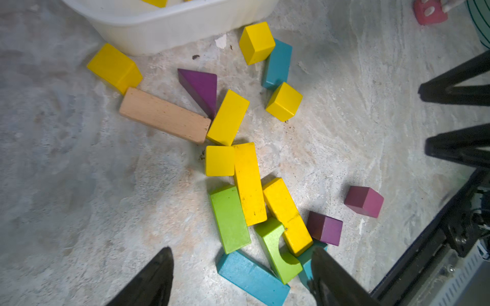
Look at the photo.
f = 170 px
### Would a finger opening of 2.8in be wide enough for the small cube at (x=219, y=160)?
Yep.

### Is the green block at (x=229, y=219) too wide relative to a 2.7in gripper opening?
Nope.

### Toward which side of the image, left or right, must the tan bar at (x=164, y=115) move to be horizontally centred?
Right.

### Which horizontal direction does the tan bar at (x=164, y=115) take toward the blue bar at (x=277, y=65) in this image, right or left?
Right.

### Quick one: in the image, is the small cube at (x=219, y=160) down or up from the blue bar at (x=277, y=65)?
Down.

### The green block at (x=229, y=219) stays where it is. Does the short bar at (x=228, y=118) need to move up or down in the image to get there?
Down.

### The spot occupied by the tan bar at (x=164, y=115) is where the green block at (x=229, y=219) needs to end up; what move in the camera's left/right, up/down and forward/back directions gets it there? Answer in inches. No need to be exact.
3in to the left; 4in up; 0in forward.

